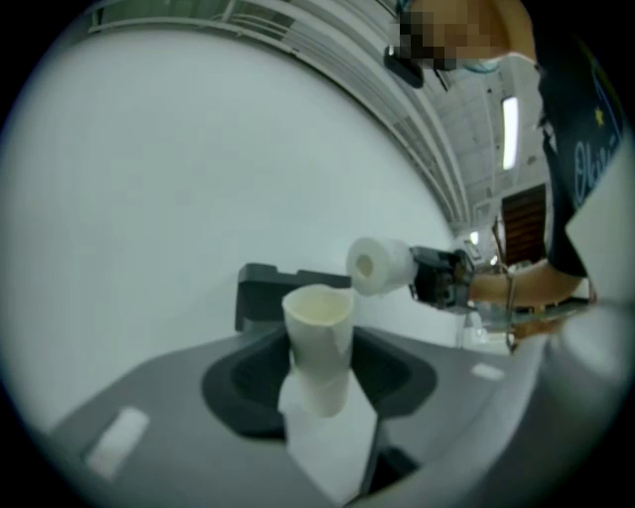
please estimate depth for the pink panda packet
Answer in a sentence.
I can't answer that: there isn't a pink panda packet in the photo.
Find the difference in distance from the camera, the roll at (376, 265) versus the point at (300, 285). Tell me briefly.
Something like 43 mm.
